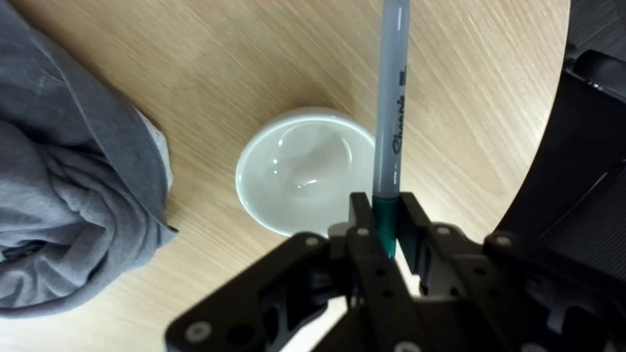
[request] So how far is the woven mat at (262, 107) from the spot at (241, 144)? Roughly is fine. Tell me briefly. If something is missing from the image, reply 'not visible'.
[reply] not visible
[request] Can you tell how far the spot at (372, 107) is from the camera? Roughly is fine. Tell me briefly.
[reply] About 13 in from the camera.
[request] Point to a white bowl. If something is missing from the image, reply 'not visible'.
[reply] (302, 176)
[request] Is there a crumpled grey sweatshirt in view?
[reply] yes
